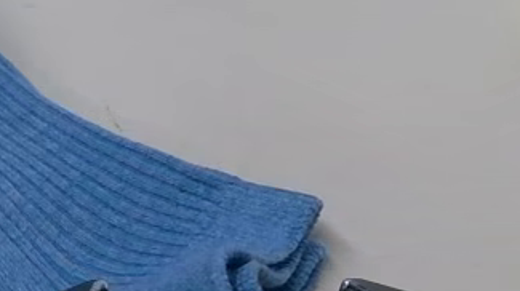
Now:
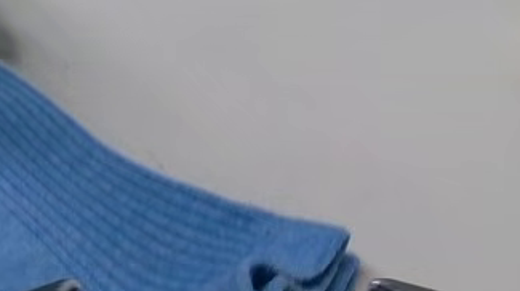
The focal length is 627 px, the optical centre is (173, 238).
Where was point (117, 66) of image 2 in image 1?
[82, 10]
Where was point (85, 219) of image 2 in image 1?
[28, 181]
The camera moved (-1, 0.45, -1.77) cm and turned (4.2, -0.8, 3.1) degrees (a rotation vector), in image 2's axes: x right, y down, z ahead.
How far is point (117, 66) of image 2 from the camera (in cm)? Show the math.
Same point in image 1: (82, 10)
Lens distortion: small
Corrected for the turn = (82, 10) rotated by (-4.2, 0.8, -3.1) degrees = (82, 66)
Shift in x = 82 − 117 = -35 px
Pixels from centre = 82 − 173 = -91 px
Depth = (focal length × move right − pixels from centre × move ahead) / shift = (627 × (-1) − (-91) × (-1.77)) / (-35) = (-627 − 161.07) / (-35) = -788.07 / (-35) = 22.5 cm
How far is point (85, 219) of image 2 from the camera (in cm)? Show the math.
Same point in image 1: (28, 181)
Lens distortion: small
Corrected for the turn = (28, 181) rotated by (-4.2, 0.8, -3.1) degrees = (36, 235)
Shift in x = 36 − 85 = -49 px
Pixels from centre = 36 − 173 = -137 px
Depth = (focal length × move right − pixels from centre × move ahead) / shift = (627 × (-1) − (-137) × (-1.77)) / (-49) = (-627 − 242.49) / (-49) = -869.49 / (-49) = 17.7 cm
